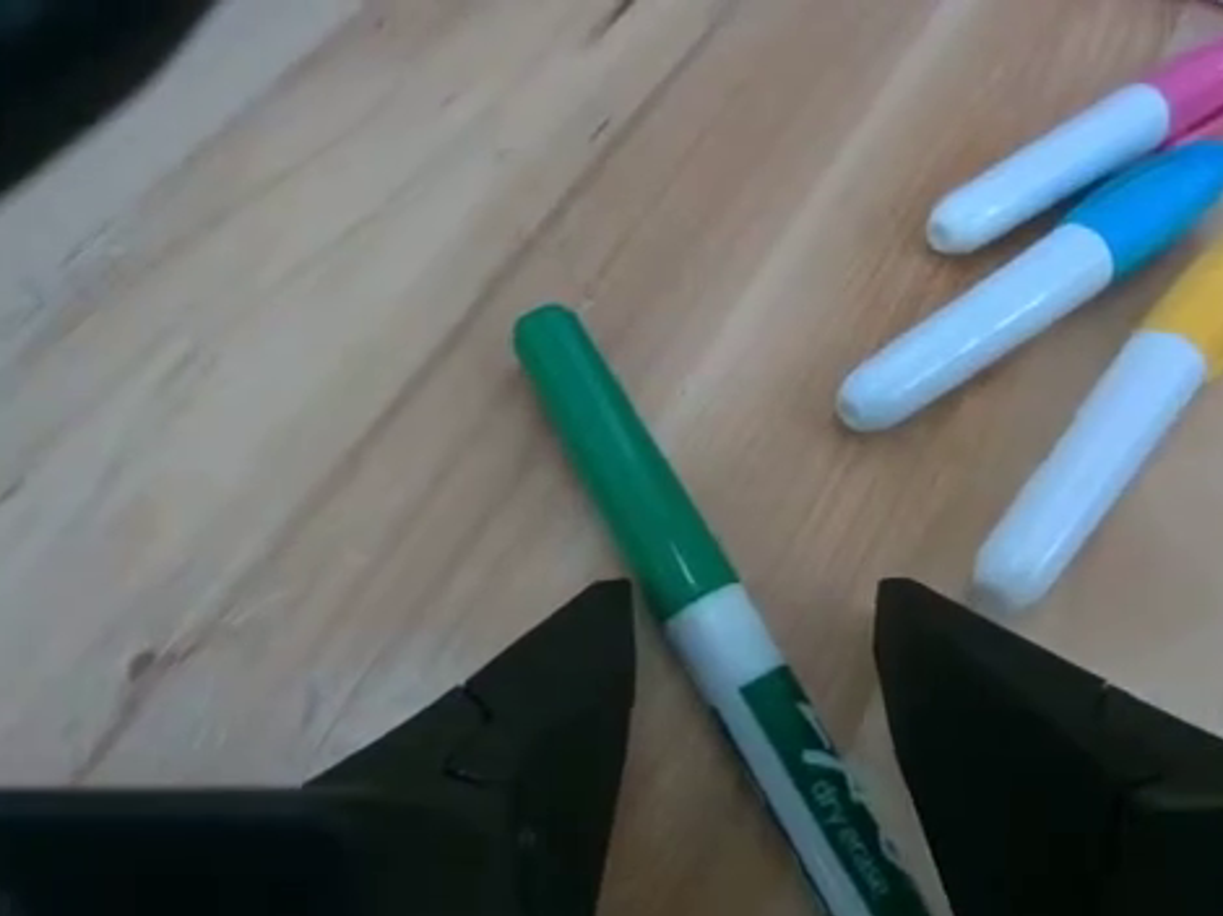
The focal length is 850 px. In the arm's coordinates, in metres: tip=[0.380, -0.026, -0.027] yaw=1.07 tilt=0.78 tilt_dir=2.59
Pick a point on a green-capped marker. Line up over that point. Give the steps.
Green-capped marker: at (657, 532)
Where the gripper would land: (760, 623)
Offset right in the picture ≈ -0.014 m
Offset up in the picture ≈ 0.004 m
Picture right, in the arm's axes = (cos(yaw), sin(yaw)) = (cos(1.07), sin(1.07)) = (0.480, 0.877)
Picture up, in the arm's axes = (-sin(yaw), cos(yaw)) = (-0.877, 0.480)
Move = offset right × picture right + offset up × picture up = -0.014 × (0.480, 0.877) + 0.004 × (-0.877, 0.480) = (-0.010, -0.010) m
Target = tip + move = (0.380, -0.026) + (-0.010, -0.010) = (0.370, -0.036) m
Length of the move = √((-0.010)² + (-0.010)²) = 0.014 m
Lined up already (within 0.02 m)? 0.014 < 0.02, so yes
